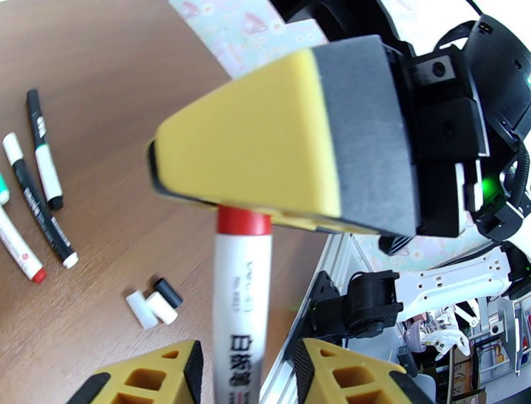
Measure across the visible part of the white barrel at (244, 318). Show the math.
Real span ≈ 1.5 cm
Endpoints: (213, 317), (267, 320)
Span in the image = √((267 − 213)² + (320 − 317)²) = 54 px
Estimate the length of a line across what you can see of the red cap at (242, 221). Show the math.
Real span ≈ 1.3 cm
Endpoints: (217, 219), (270, 224)
Span in the image = √((270 − 217)² + (224 − 219)²) = 53 px
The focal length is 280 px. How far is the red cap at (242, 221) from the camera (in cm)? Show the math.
Distance = focal length × real span / span in the image = 280 × 1.3 / 53 = 6.9 cm
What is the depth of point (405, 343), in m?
0.711
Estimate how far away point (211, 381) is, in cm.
25.9
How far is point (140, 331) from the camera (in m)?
0.231
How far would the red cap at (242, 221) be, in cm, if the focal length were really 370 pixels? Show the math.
Distance = focal length × real span / span in the image = 370 × 1.3 / 53 = 9.1 cm
